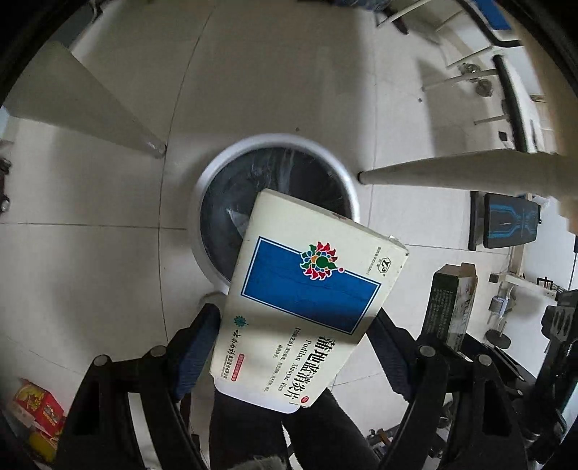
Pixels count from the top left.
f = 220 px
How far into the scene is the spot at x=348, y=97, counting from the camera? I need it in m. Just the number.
0.558
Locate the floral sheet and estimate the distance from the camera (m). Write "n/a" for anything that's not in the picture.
n/a
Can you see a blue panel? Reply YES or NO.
YES.
